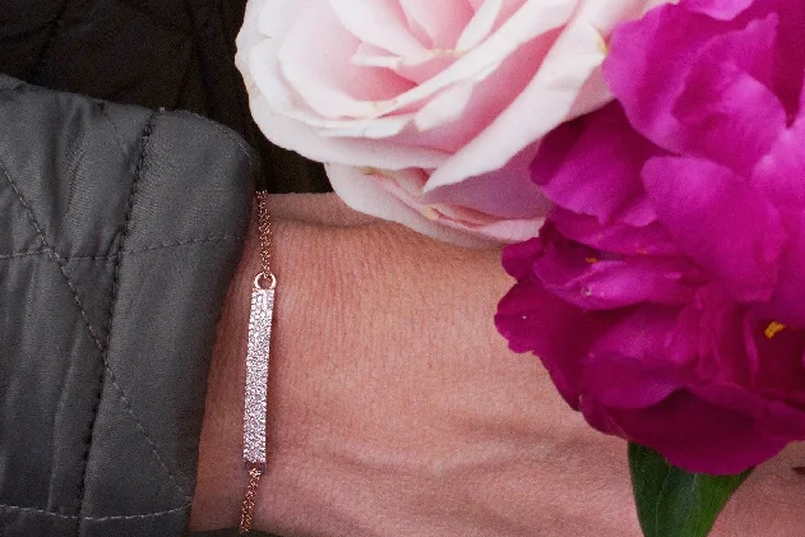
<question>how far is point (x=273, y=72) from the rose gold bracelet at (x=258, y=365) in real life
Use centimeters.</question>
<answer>8</answer>
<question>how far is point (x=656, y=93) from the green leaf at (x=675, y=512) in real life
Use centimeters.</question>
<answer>6</answer>
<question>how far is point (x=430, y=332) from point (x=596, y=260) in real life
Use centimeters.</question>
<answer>9</answer>
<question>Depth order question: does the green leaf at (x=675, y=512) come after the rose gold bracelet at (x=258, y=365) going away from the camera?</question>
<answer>no</answer>
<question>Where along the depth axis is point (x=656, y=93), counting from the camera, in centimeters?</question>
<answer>20</answer>
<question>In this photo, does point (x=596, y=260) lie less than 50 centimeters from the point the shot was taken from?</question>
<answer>yes</answer>
